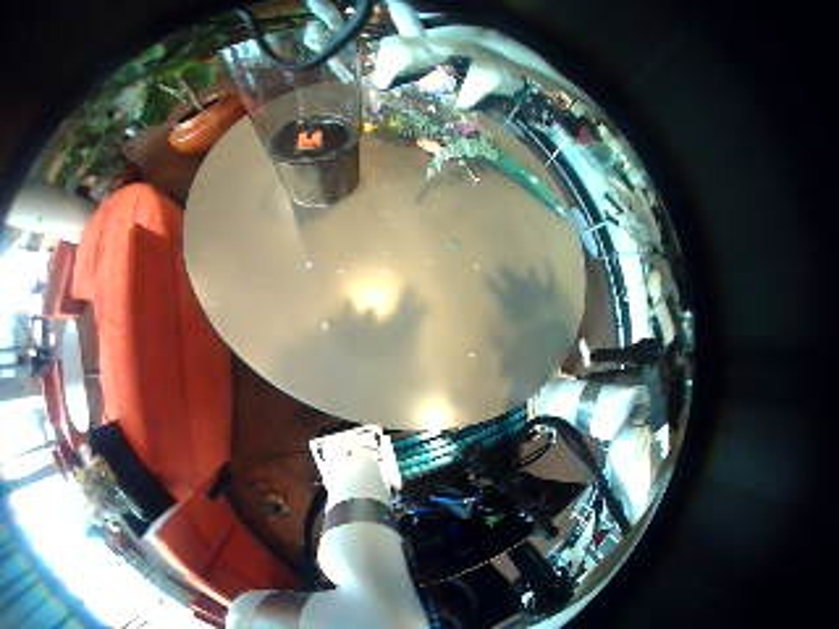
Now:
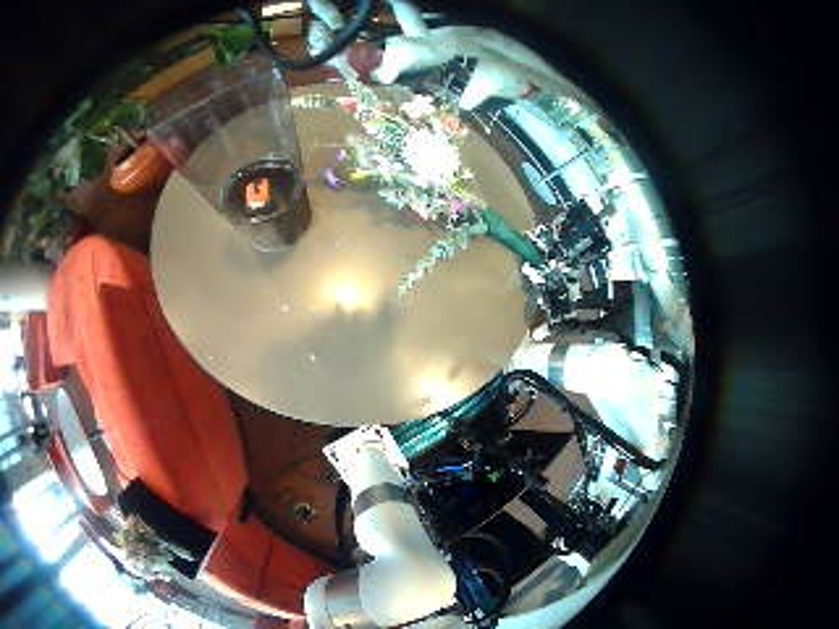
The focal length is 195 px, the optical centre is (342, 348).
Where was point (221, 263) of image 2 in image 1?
[254, 211]
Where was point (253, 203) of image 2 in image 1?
[303, 147]
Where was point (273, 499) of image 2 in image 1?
[248, 484]
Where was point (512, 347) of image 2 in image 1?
[541, 378]
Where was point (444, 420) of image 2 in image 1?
[454, 444]
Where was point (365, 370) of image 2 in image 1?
[382, 359]
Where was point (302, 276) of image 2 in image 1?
[336, 239]
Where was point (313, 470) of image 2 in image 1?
[296, 465]
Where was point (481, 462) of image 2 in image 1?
[482, 501]
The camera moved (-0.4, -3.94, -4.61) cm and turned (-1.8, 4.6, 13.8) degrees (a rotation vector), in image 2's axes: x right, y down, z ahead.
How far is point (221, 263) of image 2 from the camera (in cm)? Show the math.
Same point in image 1: (254, 211)
Lens distortion: too large to triangulate
Depth ≈ 27.7 cm
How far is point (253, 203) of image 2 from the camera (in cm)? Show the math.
Same point in image 1: (303, 147)
Lens distortion: too large to triangulate
Depth ≈ 18.1 cm
